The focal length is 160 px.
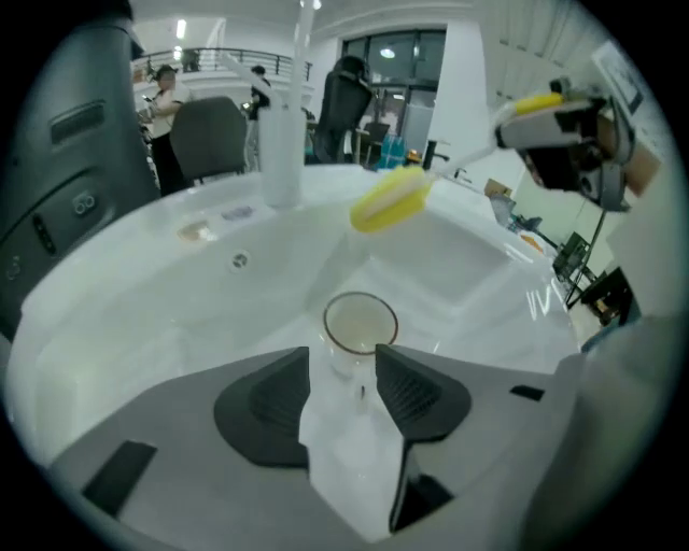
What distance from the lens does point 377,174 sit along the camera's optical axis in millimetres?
362

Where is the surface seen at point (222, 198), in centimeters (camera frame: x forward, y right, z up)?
(17.9, -16.0, 9.6)

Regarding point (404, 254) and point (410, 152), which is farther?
point (410, 152)

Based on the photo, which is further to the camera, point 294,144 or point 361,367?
point 361,367

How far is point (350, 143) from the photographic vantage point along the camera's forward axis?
1025 millimetres

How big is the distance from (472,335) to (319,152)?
3.983ft

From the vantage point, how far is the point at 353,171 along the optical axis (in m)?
0.349

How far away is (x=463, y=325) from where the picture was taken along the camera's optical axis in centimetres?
22.8

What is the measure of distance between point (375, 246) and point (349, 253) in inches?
2.91

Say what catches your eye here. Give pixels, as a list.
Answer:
- cup [361,322]

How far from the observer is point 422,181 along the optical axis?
13.1 cm

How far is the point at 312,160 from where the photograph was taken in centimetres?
100.3

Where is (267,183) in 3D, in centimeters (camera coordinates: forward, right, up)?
(17.8, -9.2, 10.8)

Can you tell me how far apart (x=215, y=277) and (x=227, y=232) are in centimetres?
5.0

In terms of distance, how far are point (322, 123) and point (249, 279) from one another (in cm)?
116.0

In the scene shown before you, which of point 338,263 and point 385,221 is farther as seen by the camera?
point 338,263

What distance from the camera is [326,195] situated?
242 millimetres

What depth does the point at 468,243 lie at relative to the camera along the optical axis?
237 millimetres
